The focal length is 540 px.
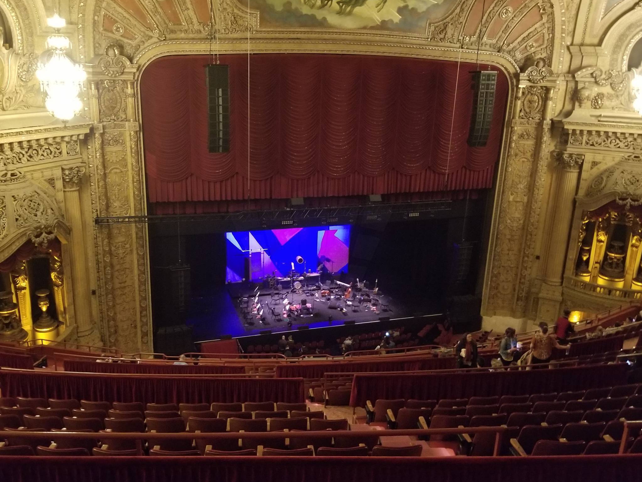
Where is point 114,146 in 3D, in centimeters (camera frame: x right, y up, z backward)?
(-471, 214, -1210)

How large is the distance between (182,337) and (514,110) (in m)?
10.9

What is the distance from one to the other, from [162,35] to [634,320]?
11.9 meters

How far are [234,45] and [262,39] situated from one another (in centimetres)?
70

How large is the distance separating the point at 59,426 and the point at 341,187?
1030 centimetres

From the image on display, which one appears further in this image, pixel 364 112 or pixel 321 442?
pixel 364 112

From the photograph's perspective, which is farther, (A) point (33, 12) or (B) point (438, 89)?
(B) point (438, 89)

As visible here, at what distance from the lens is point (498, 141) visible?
15.4 m

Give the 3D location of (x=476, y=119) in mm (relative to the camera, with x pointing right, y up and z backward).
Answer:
(4115, 3223, -14251)

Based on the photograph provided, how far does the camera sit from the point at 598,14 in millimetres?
13648

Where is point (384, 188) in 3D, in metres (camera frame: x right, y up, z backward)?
(1.77, 1.47, -14.98)

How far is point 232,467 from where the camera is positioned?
4.25m

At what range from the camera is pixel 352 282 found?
17.6 metres

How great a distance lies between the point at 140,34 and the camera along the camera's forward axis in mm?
11821

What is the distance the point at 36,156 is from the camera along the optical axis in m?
10.7

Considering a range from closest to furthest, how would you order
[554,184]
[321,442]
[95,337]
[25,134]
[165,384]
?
[321,442], [165,384], [25,134], [95,337], [554,184]

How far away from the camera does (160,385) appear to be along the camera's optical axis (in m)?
7.33

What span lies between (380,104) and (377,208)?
2.88 metres

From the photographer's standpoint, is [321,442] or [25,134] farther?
[25,134]

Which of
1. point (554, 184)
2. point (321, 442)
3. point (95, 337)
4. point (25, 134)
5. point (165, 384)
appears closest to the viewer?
point (321, 442)

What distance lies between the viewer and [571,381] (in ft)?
25.2

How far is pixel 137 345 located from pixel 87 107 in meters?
5.86

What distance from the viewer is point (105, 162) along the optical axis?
1207cm
